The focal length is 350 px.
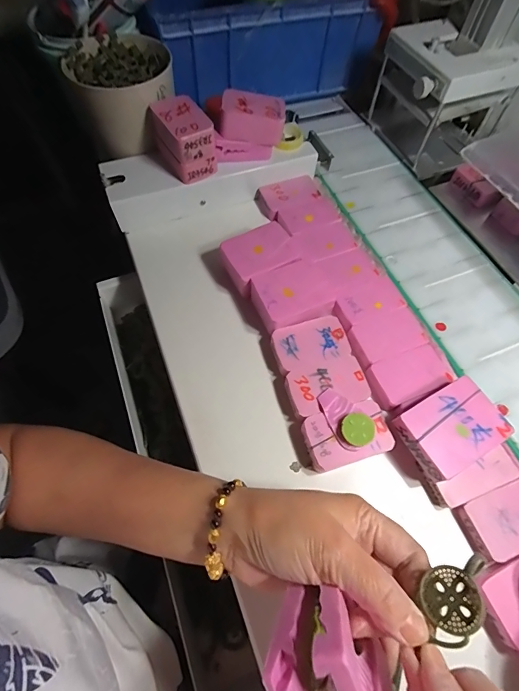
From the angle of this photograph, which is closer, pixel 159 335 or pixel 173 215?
pixel 159 335

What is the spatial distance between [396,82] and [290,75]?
15.6 centimetres

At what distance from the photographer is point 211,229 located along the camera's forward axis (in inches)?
18.26

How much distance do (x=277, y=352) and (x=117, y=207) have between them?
0.25 meters

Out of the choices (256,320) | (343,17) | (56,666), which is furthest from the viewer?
(343,17)

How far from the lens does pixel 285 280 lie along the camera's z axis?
1.162 feet

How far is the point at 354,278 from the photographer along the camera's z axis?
0.38m

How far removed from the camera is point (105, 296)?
17.64 inches

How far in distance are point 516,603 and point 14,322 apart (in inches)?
30.88

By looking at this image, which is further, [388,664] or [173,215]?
[173,215]

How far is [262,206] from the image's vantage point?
1.464 ft

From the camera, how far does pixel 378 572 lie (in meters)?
0.18

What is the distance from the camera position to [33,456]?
268 mm

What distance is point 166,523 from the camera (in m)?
0.23

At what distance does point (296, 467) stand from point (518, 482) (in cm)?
18.3

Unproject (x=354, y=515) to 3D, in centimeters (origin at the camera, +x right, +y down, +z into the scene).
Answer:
(5.9, 10.6, 21.8)

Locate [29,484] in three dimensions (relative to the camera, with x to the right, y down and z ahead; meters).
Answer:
(-0.166, 0.100, 0.254)

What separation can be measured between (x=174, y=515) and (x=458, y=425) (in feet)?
0.76

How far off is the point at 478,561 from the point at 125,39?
59.4 centimetres

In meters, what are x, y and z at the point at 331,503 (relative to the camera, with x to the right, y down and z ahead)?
(0.045, 0.098, 0.219)

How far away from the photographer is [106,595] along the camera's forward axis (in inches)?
10.82

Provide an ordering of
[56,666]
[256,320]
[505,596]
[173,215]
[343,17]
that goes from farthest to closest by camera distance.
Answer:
1. [343,17]
2. [173,215]
3. [256,320]
4. [505,596]
5. [56,666]

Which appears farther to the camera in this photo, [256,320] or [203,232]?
[203,232]
